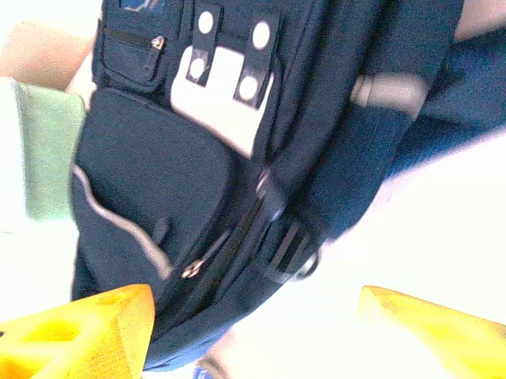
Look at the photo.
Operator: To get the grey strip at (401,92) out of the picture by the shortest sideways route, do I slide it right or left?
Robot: right
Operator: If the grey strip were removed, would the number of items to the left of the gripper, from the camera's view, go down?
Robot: no
